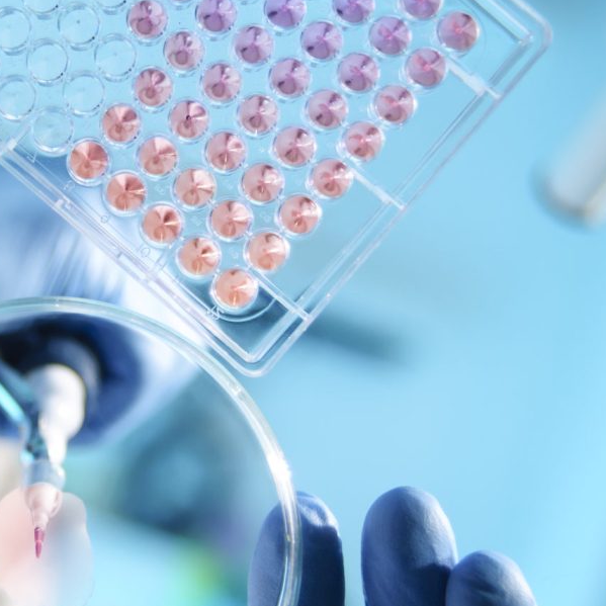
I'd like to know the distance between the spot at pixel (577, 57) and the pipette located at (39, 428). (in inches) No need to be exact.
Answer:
11 in
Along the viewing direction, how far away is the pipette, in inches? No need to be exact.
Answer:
19 in
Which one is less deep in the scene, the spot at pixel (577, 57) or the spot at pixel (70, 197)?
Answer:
the spot at pixel (70, 197)
